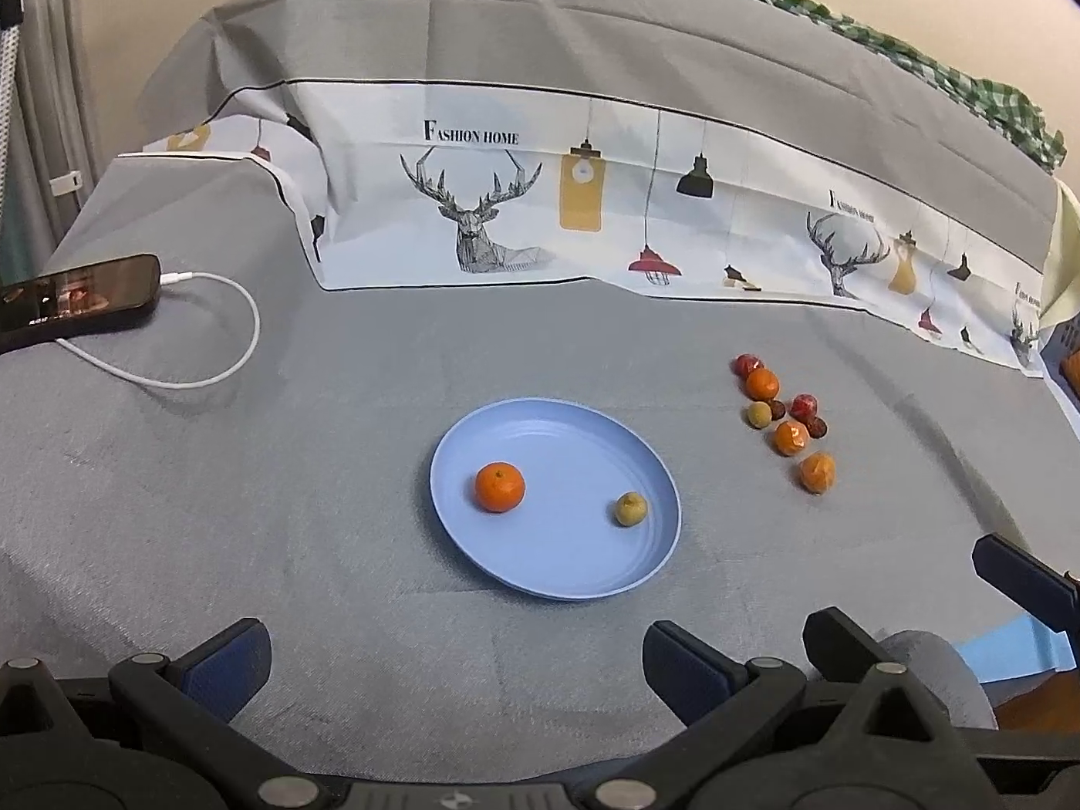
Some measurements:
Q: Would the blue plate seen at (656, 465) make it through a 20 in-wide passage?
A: yes
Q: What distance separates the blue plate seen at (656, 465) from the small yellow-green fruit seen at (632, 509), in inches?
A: approx. 2.2 in
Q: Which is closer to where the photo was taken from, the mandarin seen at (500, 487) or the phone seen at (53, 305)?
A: the phone
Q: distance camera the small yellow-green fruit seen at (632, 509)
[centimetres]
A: approx. 42.9 cm
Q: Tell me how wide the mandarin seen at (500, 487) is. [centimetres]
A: approx. 3.8 cm
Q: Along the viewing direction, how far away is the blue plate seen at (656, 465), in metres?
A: approx. 0.458 m
